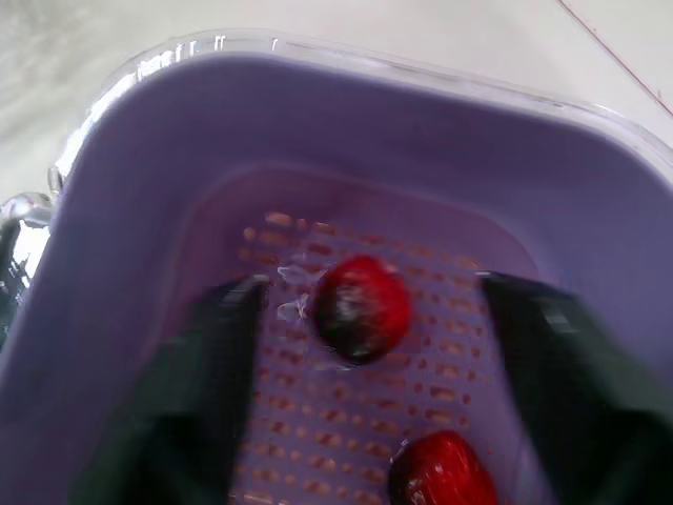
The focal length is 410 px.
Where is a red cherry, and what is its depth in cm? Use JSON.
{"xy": [437, 470], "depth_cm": 12.7}
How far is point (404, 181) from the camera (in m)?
0.14
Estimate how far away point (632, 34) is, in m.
0.18
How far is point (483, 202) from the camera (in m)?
0.14
